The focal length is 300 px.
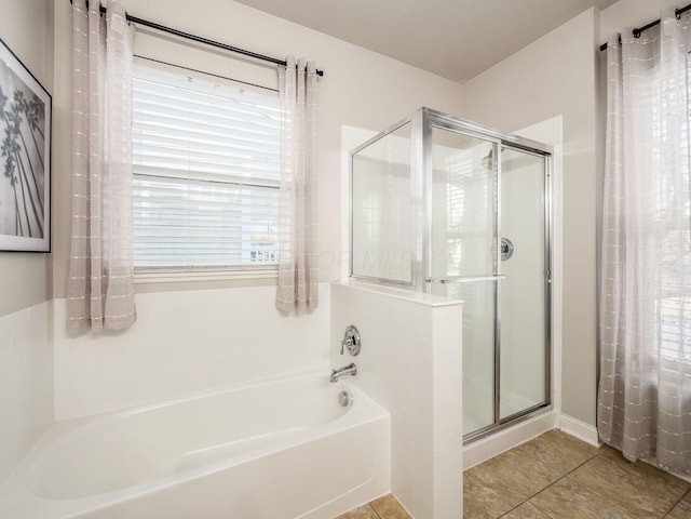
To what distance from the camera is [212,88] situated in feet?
5.70

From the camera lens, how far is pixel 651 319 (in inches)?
60.8

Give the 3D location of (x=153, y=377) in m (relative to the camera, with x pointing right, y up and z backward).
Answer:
(-1.02, -0.63, -1.62)

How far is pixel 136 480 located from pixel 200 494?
2.06 feet

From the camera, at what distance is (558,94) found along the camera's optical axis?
1.98 metres

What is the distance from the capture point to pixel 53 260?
4.63 feet

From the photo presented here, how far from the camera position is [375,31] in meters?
2.03

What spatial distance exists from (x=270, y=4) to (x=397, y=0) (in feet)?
2.47

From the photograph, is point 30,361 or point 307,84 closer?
point 30,361

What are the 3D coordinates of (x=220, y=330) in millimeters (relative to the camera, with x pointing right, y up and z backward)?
(-726, -412, -1766)

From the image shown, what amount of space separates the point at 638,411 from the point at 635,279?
68cm

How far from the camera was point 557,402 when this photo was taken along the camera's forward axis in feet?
6.45

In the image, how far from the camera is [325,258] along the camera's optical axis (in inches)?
80.8

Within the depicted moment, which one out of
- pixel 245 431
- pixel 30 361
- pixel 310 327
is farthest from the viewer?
pixel 310 327

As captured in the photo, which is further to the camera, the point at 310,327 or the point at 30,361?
the point at 310,327

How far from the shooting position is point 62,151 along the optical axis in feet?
4.66

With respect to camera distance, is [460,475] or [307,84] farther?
[307,84]

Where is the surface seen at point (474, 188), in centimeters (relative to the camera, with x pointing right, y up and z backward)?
(73, 40, -173)

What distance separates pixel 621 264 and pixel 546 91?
1.23 metres

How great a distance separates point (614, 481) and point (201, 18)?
324 centimetres

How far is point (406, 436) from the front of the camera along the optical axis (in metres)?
1.33

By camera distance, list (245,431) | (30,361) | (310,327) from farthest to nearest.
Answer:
(310,327), (245,431), (30,361)

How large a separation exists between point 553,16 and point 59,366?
335 centimetres
